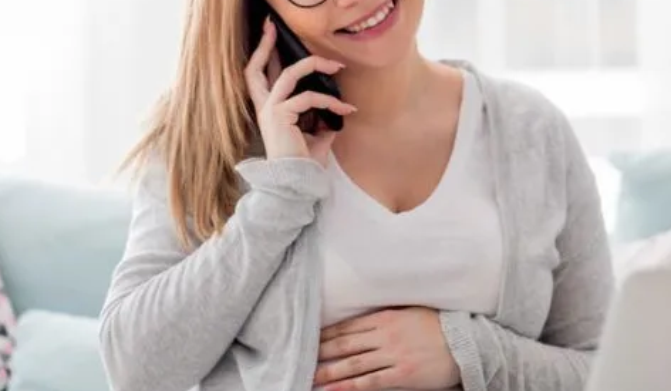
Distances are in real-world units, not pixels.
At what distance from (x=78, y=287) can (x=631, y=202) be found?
2.83ft

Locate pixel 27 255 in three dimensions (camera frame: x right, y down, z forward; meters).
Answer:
(-0.49, 0.09, 2.76)

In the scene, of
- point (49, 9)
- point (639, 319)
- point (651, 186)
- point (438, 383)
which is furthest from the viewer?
point (49, 9)

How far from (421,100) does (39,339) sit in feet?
3.30

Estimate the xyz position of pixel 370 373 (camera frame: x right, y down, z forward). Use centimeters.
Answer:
(3, 16, 162)

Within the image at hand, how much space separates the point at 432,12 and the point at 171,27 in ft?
1.72

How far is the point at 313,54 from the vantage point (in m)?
1.75

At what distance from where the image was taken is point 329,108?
1713mm

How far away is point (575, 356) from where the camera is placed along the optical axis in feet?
5.67

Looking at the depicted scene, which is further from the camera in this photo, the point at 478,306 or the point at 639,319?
the point at 478,306

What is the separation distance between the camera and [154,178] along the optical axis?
5.72 ft

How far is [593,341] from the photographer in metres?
1.80

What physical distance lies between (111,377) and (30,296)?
1.09 m

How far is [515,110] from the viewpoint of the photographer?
5.94ft

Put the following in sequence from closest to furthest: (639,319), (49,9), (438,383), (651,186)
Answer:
1. (639,319)
2. (438,383)
3. (651,186)
4. (49,9)

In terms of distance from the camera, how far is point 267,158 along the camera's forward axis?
1.68m

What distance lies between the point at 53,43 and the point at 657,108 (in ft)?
3.95

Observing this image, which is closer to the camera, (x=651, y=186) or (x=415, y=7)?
(x=415, y=7)

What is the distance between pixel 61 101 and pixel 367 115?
1.82m

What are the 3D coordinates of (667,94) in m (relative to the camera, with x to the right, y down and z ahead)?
(0.62, -0.19, 3.28)

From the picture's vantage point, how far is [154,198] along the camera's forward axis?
1739 millimetres

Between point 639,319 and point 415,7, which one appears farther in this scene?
point 415,7

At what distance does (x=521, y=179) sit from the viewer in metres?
1.76
